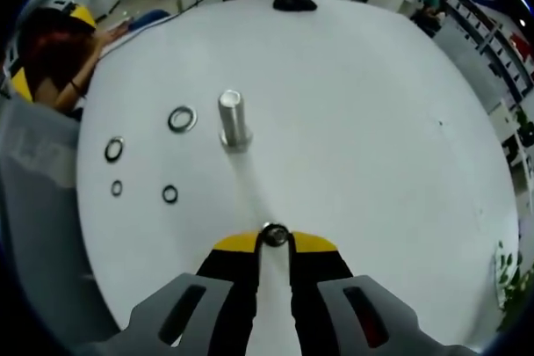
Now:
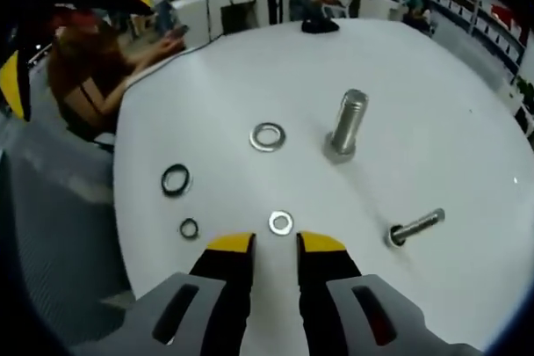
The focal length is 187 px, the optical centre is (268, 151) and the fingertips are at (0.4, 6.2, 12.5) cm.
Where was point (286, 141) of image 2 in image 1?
[195, 125]
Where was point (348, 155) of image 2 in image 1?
[234, 147]
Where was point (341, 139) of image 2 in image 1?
[226, 132]
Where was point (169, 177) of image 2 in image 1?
[110, 147]
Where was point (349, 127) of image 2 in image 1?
[230, 125]
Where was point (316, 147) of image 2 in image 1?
[217, 135]
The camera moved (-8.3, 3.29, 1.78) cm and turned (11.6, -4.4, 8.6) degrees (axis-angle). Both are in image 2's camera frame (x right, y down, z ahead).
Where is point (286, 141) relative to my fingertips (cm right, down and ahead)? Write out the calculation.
Same point in image 1: (195, 125)
Lens distortion: small
Corrected for the turn = (195, 125) rotated by (-11.6, 4.4, -8.6) degrees = (211, 173)
Disparity in x = 211 - 286 = -75 px
Pixels from centre = 211 - 268 = -57 px
Depth = (focal length * move right - pixels from centre * move ahead) / disparity = (187 * (-8.3) - (-57) * 1.78) / (-75) = (-1552.1 - (-101.46)) / (-75) = -1450.64 / (-75) = 19.3 cm
Right of the camera = (x - centre x) * depth / focal length = (286 - 268) * 19.3 / 187 = 1.9 cm
Down from the camera = (y - centre y) * depth / focal length = (141 - 151) * 19.3 / 187 = -1.0 cm
Offset = (right, down, depth) - fingertips = (1.9, -1.0, 19.3) - (0.4, 6.2, 12.5) = (1.5, -7.2, 6.8) cm
Between the fingers? no
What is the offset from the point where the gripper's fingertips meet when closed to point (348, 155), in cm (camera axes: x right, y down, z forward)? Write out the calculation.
Same point in image 1: (234, 147)
Lens distortion: small
Corrected for the turn = (234, 147) rotated by (-11.6, 4.4, -8.6) degrees = (251, 189)
Disparity in x = 251 - 348 = -97 px
Pixels from centre = 251 - 268 = -17 px
Depth = (focal length * move right - pixels from centre * move ahead) / disparity = (187 * (-8.3) - (-17) * 1.78) / (-97) = (-1552.1 - (-30.26)) / (-97) = -1521.84 / (-97) = 15.7 cm
Right of the camera ≈ 7.1 cm
Down from the camera ≈ 0.3 cm
Offset = (right, down, depth) - fingertips = (7.1, 0.3, 15.7) - (0.4, 6.2, 12.5) = (6.7, -5.9, 3.2) cm
Between the fingers? no
